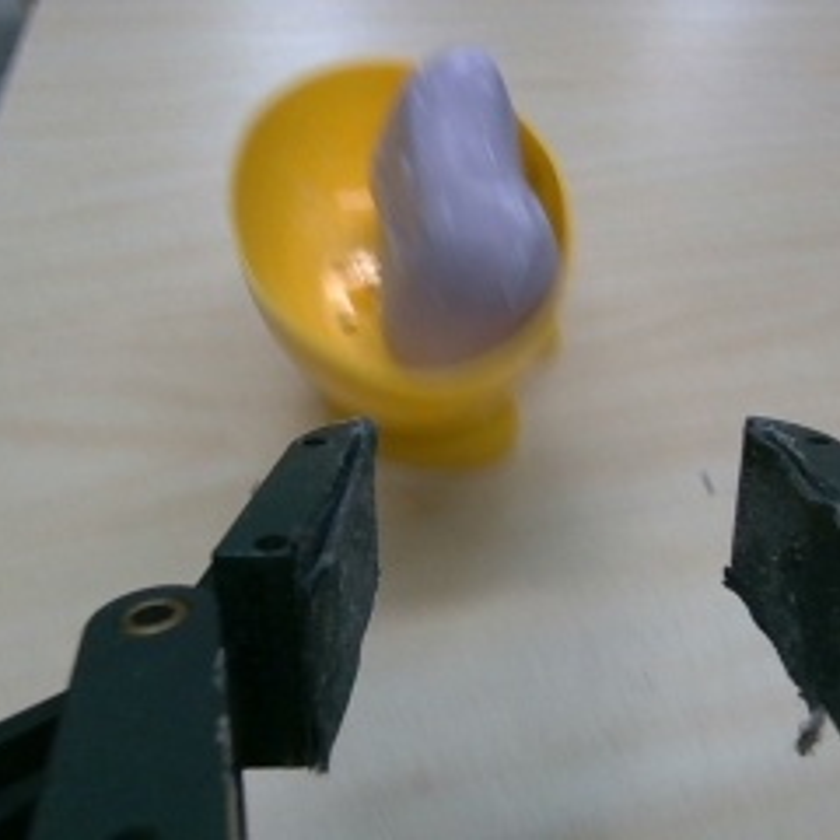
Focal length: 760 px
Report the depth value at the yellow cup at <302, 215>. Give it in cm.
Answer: 20.1cm
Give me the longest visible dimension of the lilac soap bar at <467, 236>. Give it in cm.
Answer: 6.6cm
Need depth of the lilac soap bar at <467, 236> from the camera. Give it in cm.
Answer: 14.8cm
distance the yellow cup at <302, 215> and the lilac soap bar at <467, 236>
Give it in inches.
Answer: 2.9in
